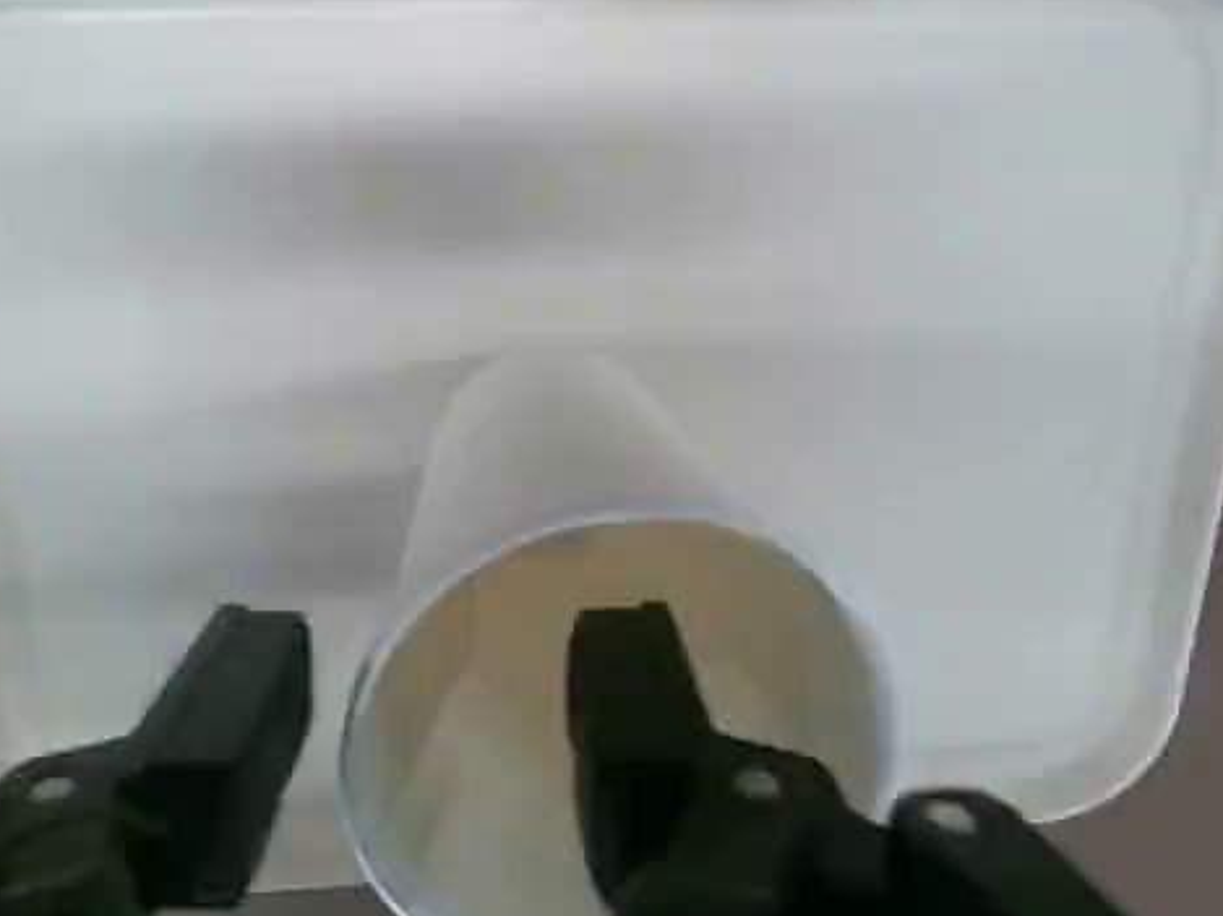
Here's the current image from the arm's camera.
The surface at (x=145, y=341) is 0.000 meters above the work surface.
